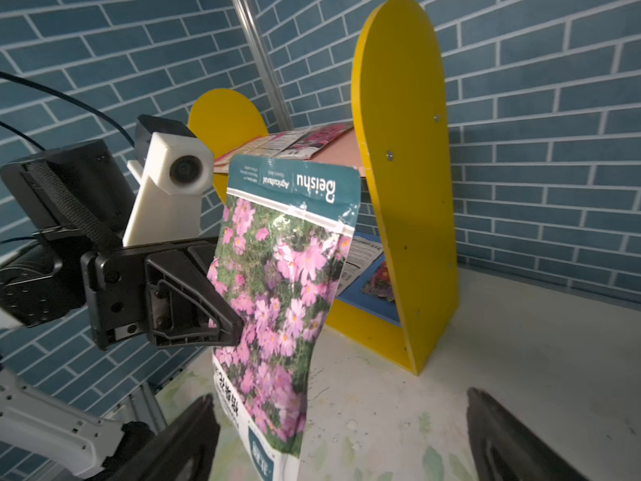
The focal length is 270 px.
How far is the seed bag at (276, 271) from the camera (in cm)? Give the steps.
True size ≈ 15.7 cm
Edges: (242, 441), (299, 161)
Size in pixels = √((299 - 242)² + (441 - 161)²) = 286 px
Distance = focal length × true size / size in pixels = 270 × 15.7 / 286 = 14.8 cm
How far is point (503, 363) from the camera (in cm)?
50.3
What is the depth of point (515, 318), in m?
0.563
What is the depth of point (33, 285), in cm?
21.9
